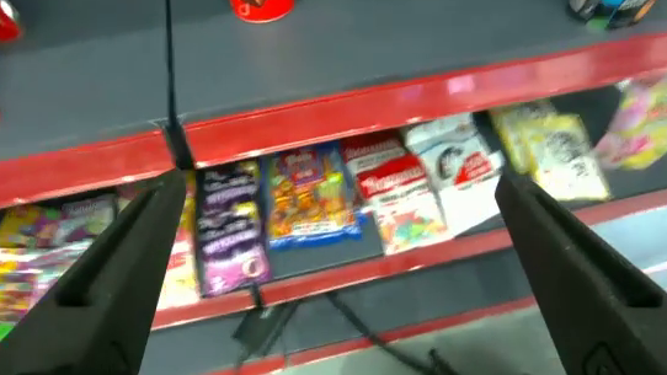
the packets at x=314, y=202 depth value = 73.0 cm
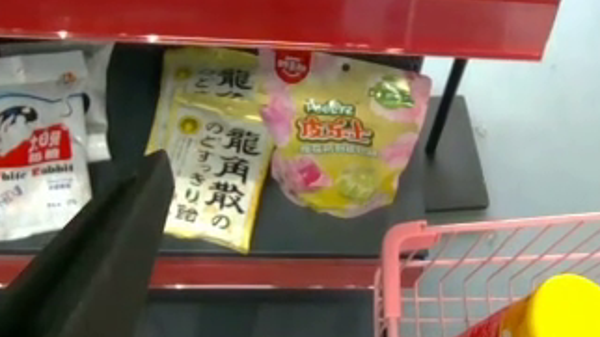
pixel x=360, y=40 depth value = 35.2 cm
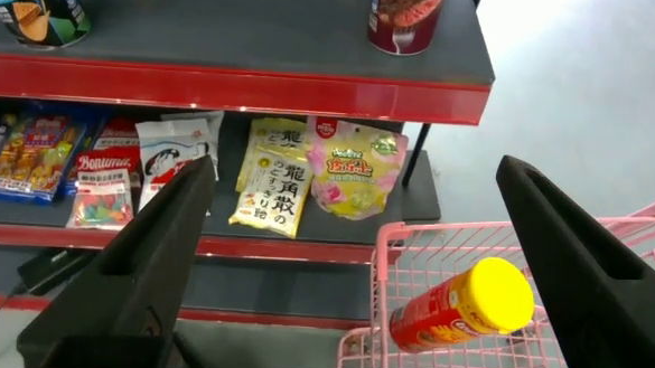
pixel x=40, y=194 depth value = 70.4 cm
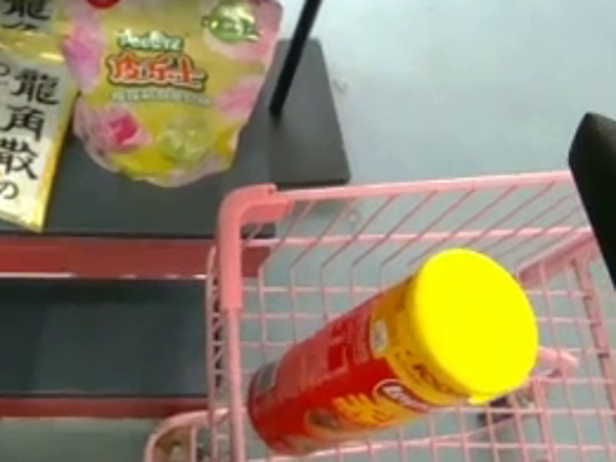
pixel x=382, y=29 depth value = 159.0 cm
